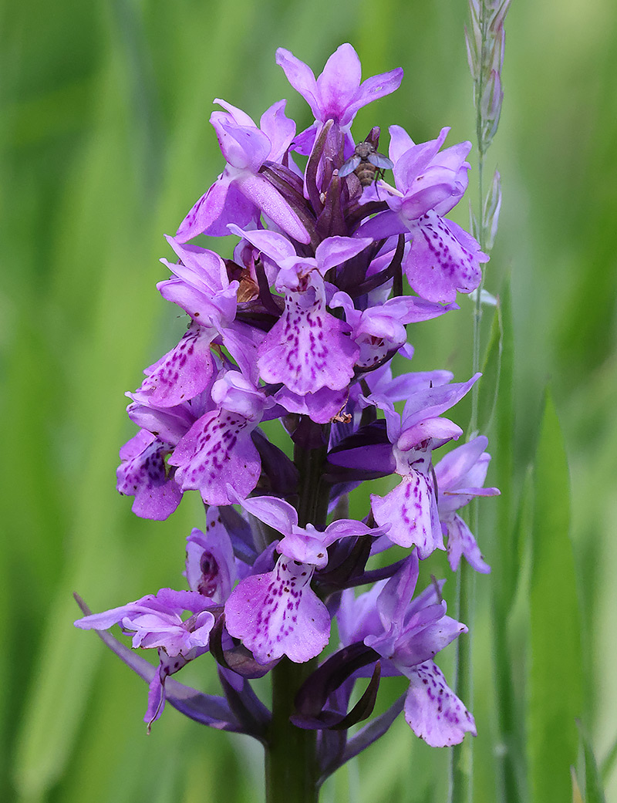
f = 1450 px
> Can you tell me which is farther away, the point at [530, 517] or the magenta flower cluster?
The point at [530, 517]
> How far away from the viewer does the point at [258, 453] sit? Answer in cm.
13.4 cm
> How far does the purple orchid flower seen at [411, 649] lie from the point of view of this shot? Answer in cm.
13.8 cm
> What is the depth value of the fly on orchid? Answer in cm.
13.6 cm
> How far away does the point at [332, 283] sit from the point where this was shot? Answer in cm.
13.7 cm
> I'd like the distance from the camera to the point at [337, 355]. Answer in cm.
12.9 cm
